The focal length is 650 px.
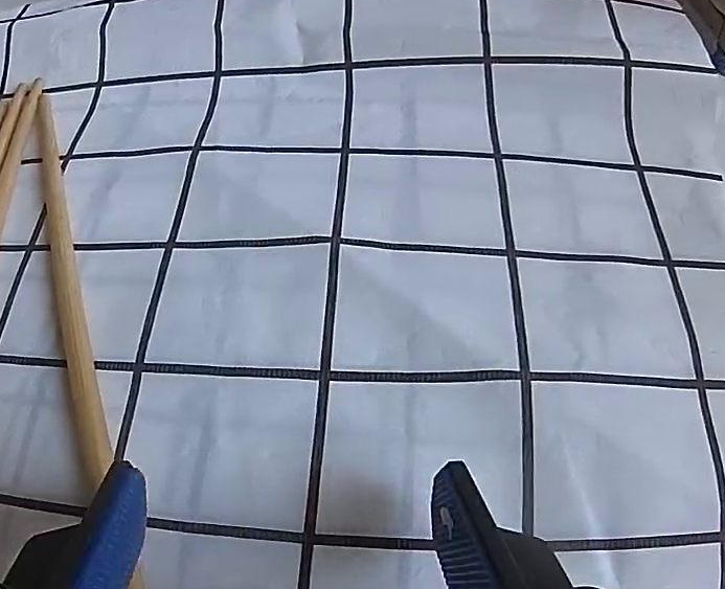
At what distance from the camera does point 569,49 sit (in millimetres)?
198

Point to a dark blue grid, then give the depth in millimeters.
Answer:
[443, 299], 163 millimeters

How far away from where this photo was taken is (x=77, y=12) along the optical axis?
223 millimetres

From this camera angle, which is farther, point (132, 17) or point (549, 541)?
point (132, 17)

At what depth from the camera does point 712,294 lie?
162 mm

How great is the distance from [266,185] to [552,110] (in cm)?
9.7

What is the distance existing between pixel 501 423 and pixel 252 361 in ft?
0.20

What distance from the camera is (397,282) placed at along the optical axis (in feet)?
0.55

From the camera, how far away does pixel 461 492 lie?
0.11 m

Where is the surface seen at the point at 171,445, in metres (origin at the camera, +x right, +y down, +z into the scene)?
(-0.045, 0.035, 0.143)

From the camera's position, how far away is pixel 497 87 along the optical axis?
204 mm

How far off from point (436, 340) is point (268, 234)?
0.184 feet

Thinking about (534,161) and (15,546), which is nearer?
(15,546)

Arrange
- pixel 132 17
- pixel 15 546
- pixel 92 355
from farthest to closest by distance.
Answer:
1. pixel 132 17
2. pixel 92 355
3. pixel 15 546

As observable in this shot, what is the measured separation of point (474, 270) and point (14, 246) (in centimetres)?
13.8

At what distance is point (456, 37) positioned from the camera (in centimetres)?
20.6

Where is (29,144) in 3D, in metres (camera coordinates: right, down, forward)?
(-0.117, -0.055, 0.204)

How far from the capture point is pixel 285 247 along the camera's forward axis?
17.5 cm
